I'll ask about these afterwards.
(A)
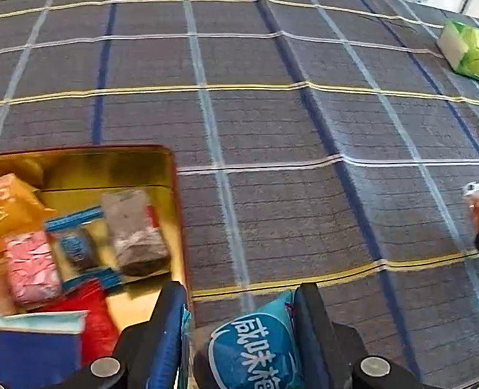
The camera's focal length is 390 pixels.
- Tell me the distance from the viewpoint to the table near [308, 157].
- 350 mm.
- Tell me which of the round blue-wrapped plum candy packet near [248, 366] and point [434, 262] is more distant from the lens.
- Point [434, 262].
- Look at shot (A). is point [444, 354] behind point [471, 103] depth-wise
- No.
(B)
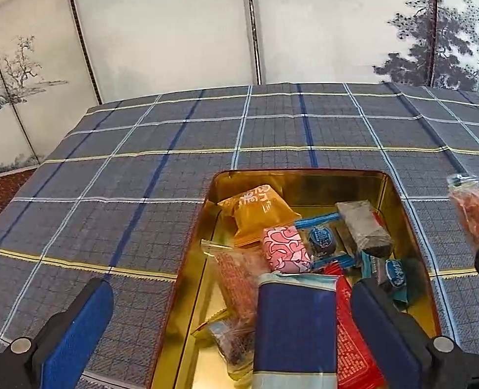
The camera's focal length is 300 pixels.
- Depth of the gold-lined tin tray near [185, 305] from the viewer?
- 215 mm.
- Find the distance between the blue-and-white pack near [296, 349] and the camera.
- 165 mm.
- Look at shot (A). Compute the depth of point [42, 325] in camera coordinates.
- 184 mm.
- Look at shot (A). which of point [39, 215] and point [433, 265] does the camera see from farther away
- Point [433, 265].
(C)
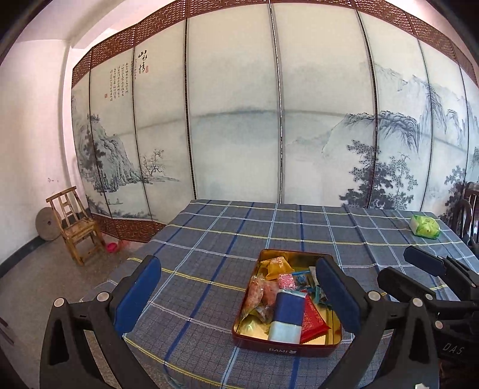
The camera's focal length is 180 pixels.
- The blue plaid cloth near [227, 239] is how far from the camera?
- 566 mm.
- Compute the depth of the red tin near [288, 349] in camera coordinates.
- 207 mm.
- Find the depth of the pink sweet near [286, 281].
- 356 mm.
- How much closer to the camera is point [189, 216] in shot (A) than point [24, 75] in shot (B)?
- 545 mm.
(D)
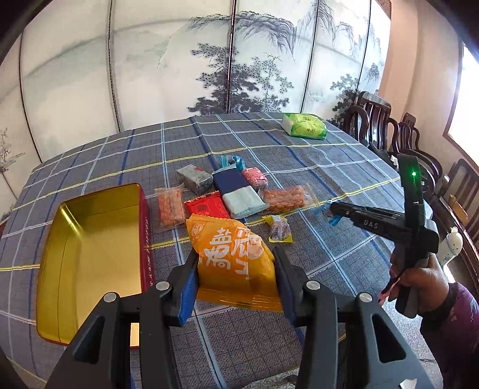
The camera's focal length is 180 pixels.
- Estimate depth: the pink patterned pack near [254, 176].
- 330 mm.
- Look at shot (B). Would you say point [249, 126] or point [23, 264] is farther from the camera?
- Point [249, 126].
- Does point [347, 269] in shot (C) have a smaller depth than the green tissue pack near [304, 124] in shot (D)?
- Yes.
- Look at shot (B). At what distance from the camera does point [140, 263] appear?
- 284 mm.
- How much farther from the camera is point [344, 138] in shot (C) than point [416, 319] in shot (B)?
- 560 mm.
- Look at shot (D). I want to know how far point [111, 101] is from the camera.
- 537 mm.
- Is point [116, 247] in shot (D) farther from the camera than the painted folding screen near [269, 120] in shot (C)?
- No.
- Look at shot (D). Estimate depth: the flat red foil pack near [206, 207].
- 286 mm.
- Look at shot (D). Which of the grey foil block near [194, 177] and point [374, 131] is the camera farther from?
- Point [374, 131].
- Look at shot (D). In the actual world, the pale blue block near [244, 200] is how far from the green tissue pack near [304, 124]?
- 383 mm.
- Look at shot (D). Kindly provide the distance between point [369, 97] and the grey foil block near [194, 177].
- 1397 mm.
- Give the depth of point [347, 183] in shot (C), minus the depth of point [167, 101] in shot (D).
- 173 mm.
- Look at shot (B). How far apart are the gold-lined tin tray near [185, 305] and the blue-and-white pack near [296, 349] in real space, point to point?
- 91 mm.
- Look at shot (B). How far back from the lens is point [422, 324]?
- 172 mm.
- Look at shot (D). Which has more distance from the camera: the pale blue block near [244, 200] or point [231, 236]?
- The pale blue block near [244, 200].
